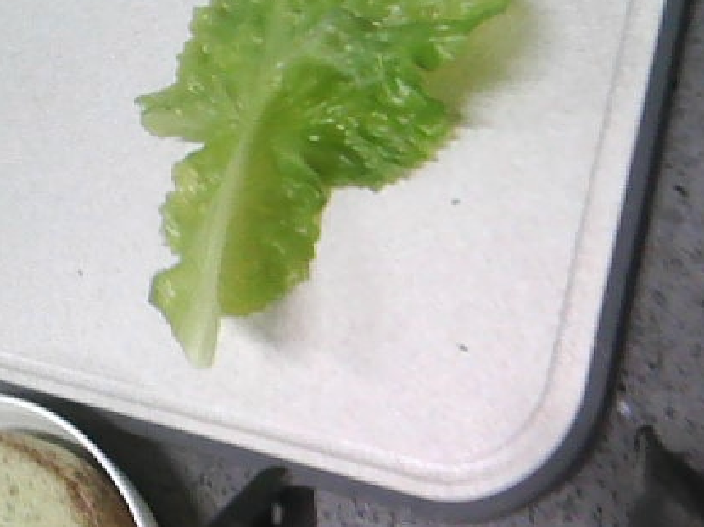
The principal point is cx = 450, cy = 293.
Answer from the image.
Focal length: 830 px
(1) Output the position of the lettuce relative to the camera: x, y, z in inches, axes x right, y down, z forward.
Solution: -1.9, -2.4, 10.4
